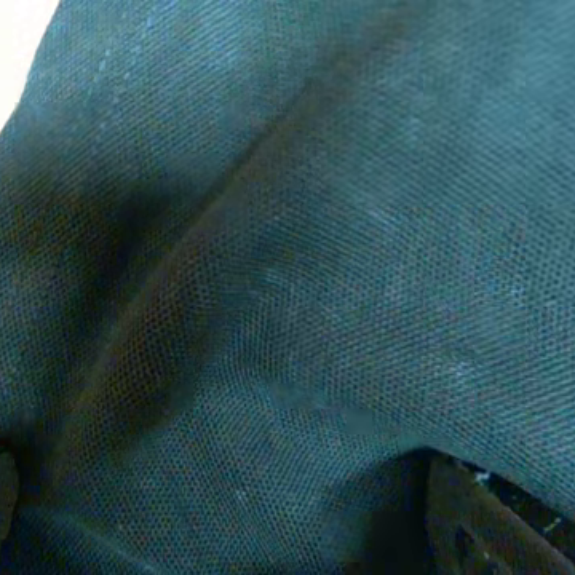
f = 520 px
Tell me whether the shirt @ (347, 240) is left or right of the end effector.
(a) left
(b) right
(b) right
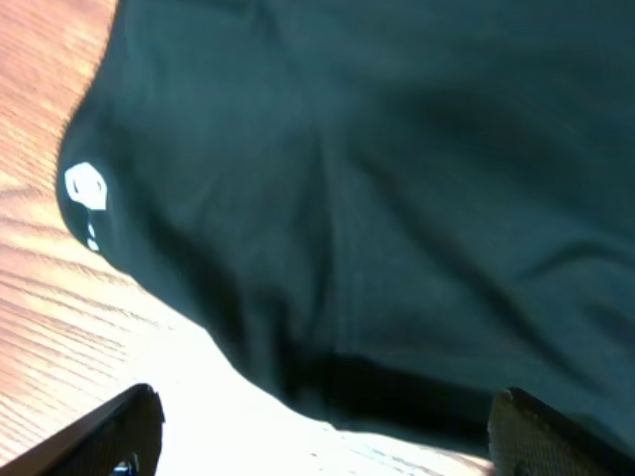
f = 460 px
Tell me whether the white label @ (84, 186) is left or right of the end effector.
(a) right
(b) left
(b) left
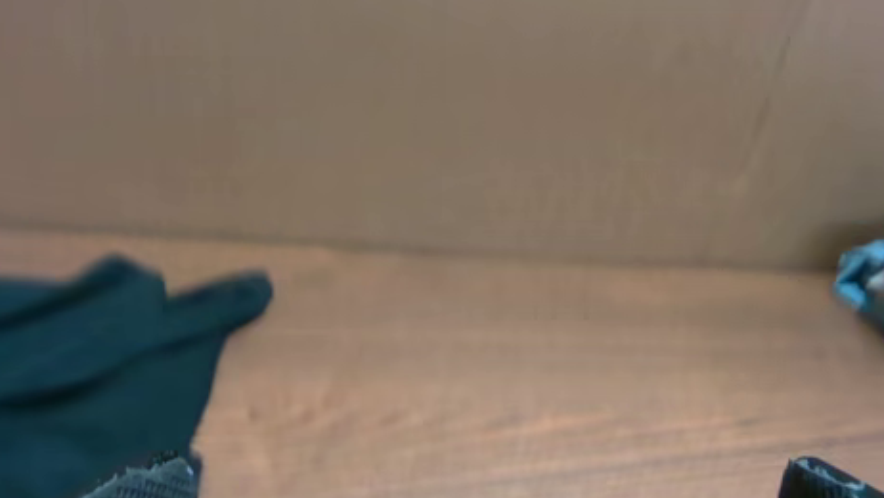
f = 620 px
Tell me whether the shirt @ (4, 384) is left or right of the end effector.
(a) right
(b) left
(b) left
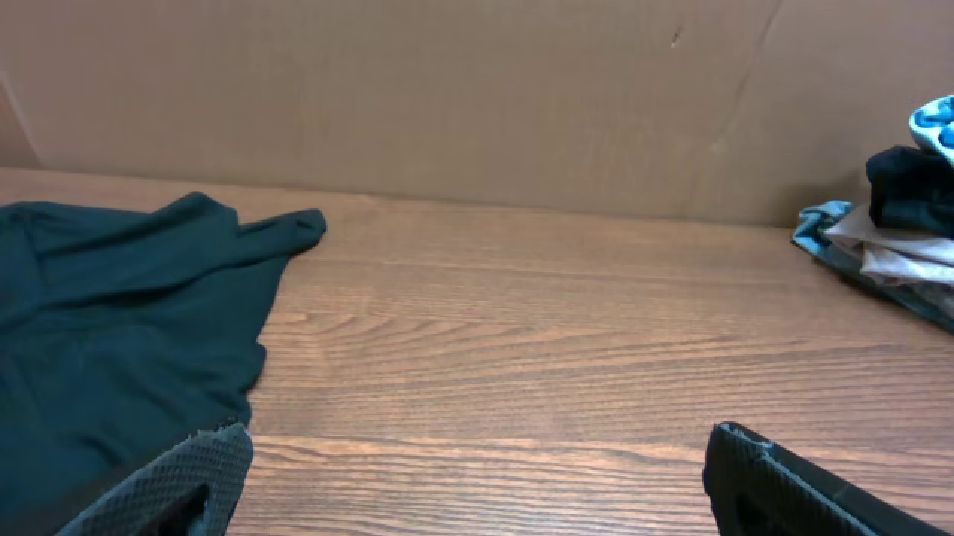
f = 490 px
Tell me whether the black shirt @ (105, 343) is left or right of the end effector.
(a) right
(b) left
(b) left
